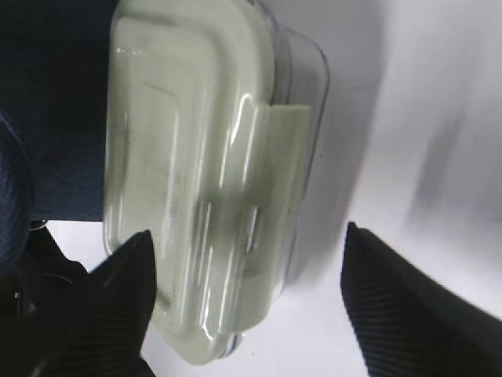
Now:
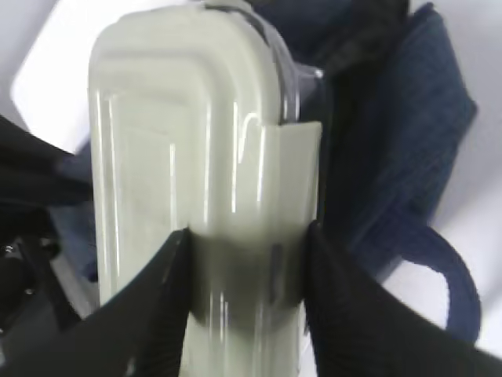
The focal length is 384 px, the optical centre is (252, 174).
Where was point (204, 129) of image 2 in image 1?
moved
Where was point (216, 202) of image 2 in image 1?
moved
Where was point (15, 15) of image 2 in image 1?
out of view
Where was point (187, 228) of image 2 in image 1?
moved
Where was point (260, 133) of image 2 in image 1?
moved
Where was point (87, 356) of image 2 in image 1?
on the gripper
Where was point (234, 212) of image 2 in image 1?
moved
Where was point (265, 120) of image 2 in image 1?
moved
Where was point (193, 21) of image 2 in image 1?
out of view
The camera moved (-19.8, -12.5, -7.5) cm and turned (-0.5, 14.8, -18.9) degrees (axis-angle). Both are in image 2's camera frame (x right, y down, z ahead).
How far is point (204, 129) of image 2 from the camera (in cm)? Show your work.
Same point in image 1: it moved, so can't triangulate
Depth by eye ≈ 10.8 cm
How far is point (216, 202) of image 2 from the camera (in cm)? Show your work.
Same point in image 1: it moved, so can't triangulate
Depth by eye ≈ 11.0 cm
